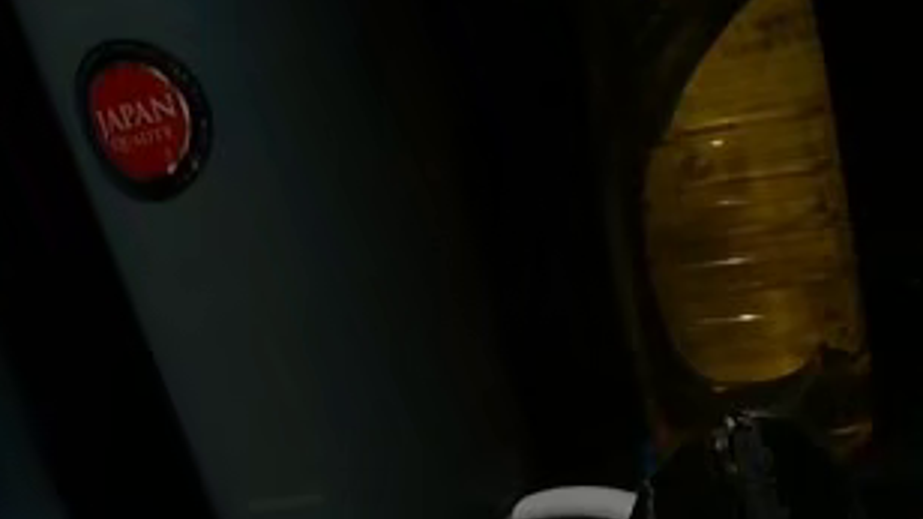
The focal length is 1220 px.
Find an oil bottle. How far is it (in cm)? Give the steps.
Position in the image: (729, 214)
Edges: (595, 88), (819, 47)
Apparent size = √((819 - 595)² + (88 - 47)²) = 228 px
Physical size ≈ 7.7 cm
Depth = focal length × physical size / apparent size = 1220 × 7.7 / 228 = 41.2 cm
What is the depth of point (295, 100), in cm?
35.8
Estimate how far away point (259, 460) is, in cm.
38.5
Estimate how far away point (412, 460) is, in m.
0.390
